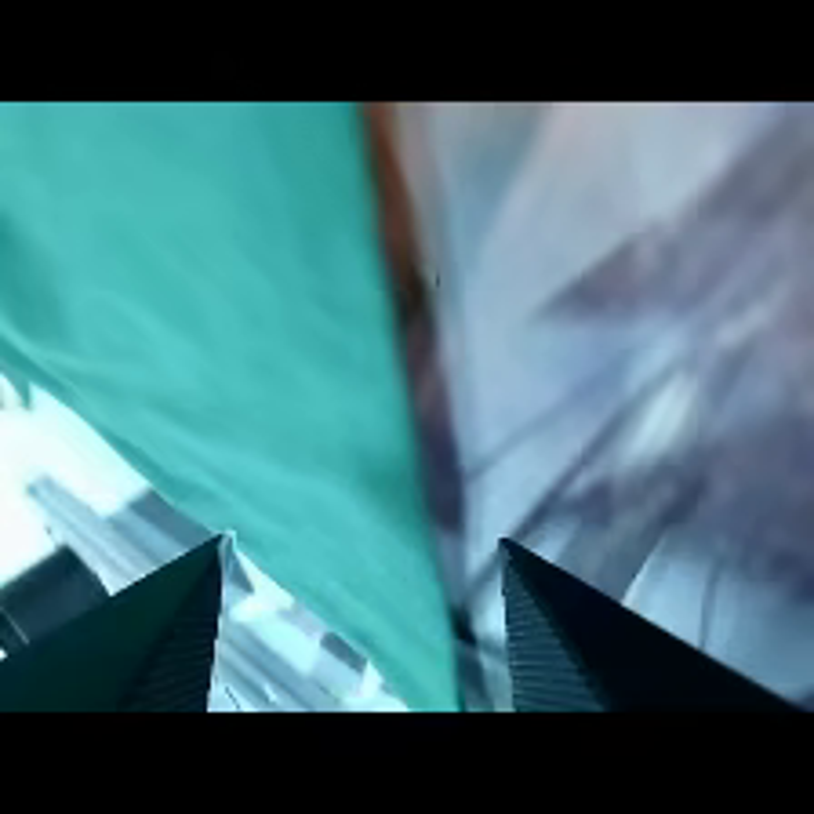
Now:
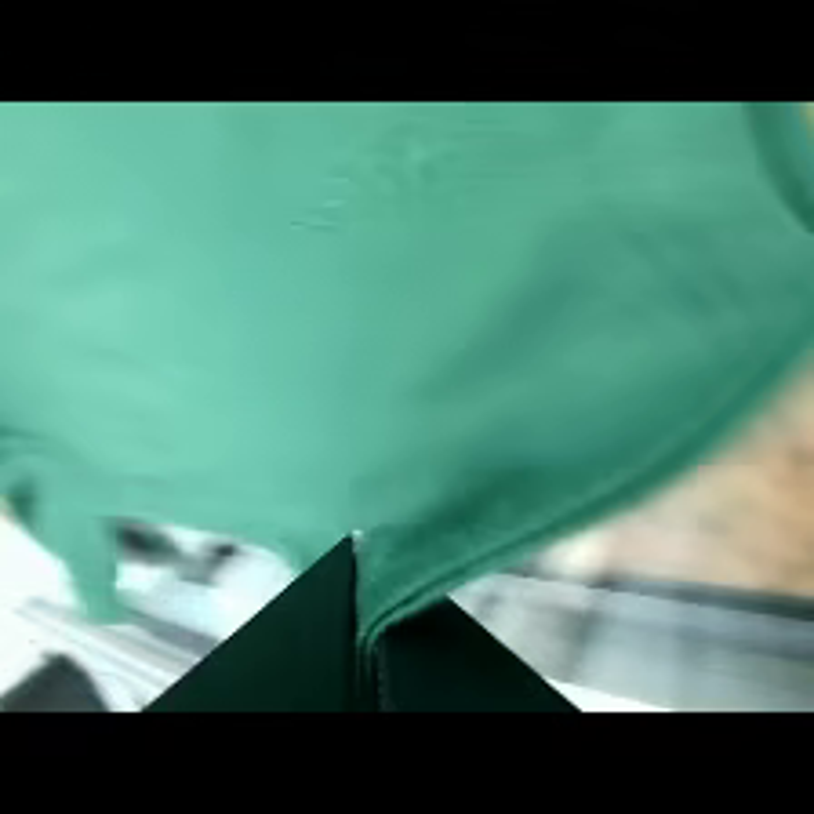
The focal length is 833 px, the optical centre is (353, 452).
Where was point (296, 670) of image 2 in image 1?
on the gripper
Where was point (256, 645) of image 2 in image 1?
on the gripper
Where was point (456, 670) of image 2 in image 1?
on the gripper
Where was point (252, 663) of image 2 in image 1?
on the gripper
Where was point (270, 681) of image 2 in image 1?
on the gripper
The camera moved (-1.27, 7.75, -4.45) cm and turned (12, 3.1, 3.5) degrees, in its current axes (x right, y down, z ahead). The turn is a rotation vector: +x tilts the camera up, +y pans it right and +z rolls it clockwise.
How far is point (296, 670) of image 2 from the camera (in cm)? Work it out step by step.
Match in image 1: it moves with the camera, so can't triangulate
Depth ≈ 10.8 cm
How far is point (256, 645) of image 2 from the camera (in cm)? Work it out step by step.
Match in image 1: it moves with the camera, so can't triangulate
Depth ≈ 11.6 cm
